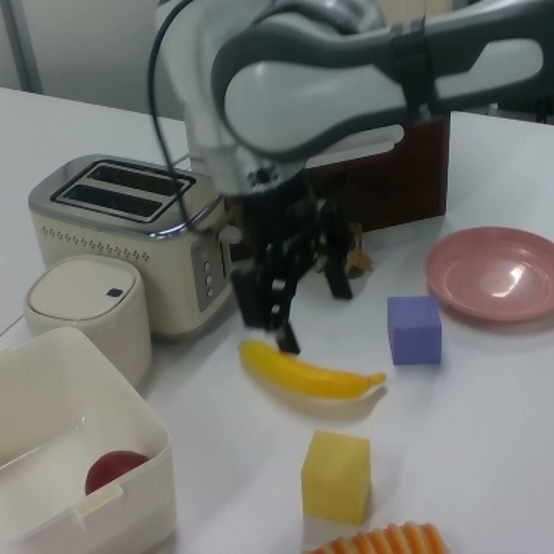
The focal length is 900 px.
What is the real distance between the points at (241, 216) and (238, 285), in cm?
6.1
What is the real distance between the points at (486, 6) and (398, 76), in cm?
7.0
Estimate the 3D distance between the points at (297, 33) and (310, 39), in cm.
1.2
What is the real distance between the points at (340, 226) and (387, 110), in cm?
27.7
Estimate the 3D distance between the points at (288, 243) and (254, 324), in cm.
7.8
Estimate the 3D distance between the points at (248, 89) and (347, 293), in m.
0.333
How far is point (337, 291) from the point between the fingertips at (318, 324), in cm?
4.4
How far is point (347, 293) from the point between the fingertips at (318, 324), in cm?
4.4
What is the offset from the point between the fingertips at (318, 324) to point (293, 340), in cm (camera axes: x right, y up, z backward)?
-2.6, -0.9, 4.5
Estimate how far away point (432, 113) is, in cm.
59.6
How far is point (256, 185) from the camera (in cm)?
75.5
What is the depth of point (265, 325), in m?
0.789
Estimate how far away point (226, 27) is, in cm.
70.3
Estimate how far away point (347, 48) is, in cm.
59.4
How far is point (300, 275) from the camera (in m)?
0.823
